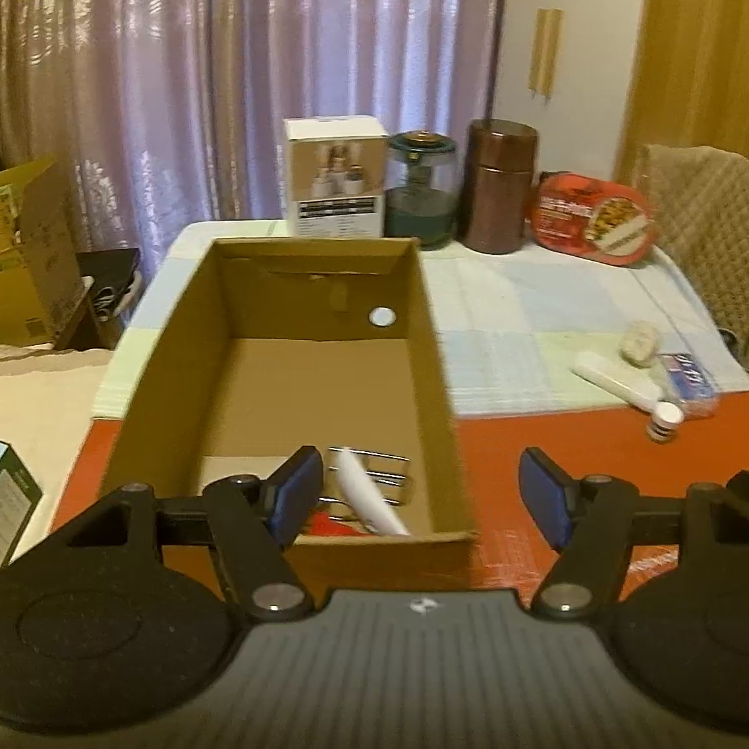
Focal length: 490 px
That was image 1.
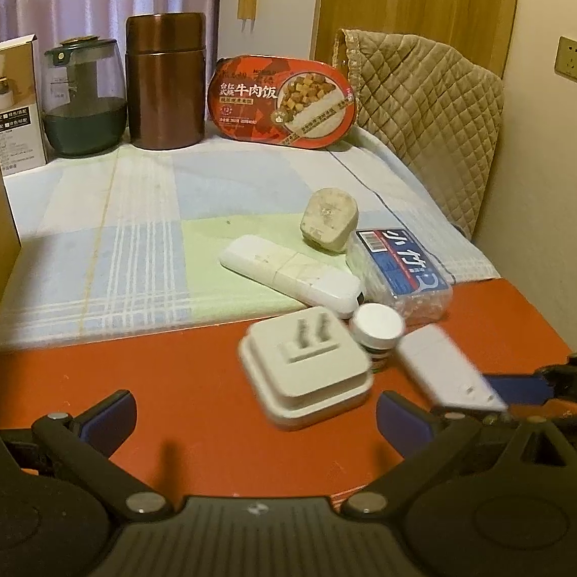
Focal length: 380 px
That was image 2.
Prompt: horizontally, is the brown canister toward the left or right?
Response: Left

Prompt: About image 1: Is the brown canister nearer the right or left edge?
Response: Right

